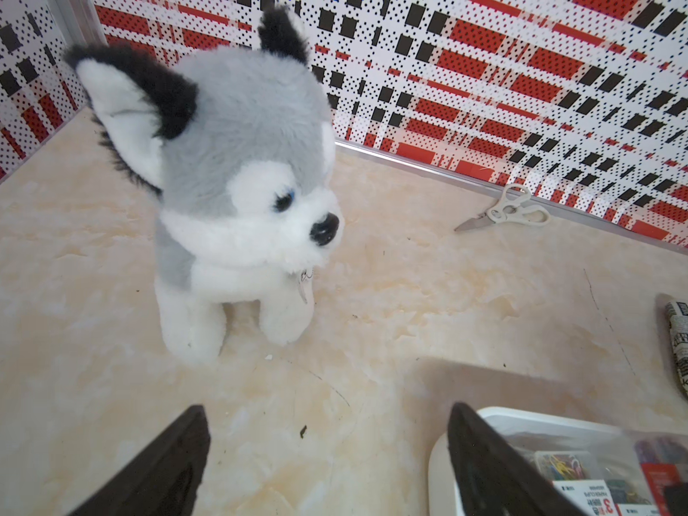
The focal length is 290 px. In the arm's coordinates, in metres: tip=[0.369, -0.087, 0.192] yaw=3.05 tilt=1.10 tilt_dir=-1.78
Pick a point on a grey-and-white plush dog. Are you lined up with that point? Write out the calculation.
Grey-and-white plush dog: pixel (239, 179)
Where the gripper would land, going straight down: (277, 454)
Error right in the picture ≈ -0.042 m
Error up in the picture ≈ 0.086 m
Picture right, in the arm's axes = (cos(yaw), sin(yaw)) = (cos(3.05), sin(3.05)) = (-0.996, 0.091)
Picture up, in the arm's axes = (-sin(yaw), cos(yaw)) = (-0.091, -0.996)
Move = error right × picture right + error up × picture up = -0.042 × (-0.996, 0.091) + 0.086 × (-0.091, -0.996) = (0.034, -0.089) m
Target = tip + move = (0.369, -0.087) + (0.034, -0.089) = (0.403, -0.176) m
Length of the move = √(0.034² + (-0.089)²) = 0.095 m
Lined up (within 0.02 m)? 0.095 ≥ 0.02, so no
